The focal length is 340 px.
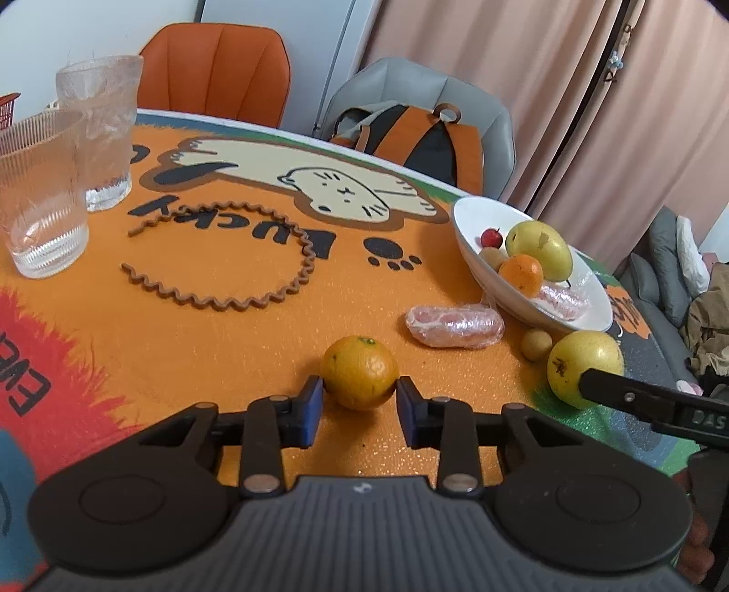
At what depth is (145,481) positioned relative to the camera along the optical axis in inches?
2.05

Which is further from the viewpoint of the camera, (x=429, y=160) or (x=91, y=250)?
(x=429, y=160)

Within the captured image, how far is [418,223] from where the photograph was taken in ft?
1.155

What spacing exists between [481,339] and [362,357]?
115 millimetres

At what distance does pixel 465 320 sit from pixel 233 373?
0.491 feet

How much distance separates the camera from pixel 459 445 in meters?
0.075

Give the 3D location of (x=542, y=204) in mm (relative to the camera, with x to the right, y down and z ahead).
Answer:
(907, -493, 1466)

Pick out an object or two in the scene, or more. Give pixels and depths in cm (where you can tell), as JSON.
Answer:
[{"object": "small orange", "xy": [359, 376], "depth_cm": 14.9}, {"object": "small round fruit", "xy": [537, 344], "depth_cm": 23.8}, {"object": "orange chair", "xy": [216, 73], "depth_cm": 74.0}, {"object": "backpack", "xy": [421, 136], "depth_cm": 66.9}, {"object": "red basket", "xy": [9, 109]}, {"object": "brown wavy ring", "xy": [218, 259]}]

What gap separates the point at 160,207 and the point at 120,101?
0.102m

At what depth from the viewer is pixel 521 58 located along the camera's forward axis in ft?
3.426

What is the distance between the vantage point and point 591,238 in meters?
1.561

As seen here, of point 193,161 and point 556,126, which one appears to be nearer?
point 193,161

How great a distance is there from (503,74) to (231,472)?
159.0 cm

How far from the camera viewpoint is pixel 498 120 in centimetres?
70.5

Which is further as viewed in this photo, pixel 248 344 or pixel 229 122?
pixel 229 122

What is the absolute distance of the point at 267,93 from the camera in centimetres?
78.4

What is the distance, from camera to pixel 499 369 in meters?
0.232

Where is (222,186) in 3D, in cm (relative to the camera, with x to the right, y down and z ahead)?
(-13.4, -11.2, 29.4)
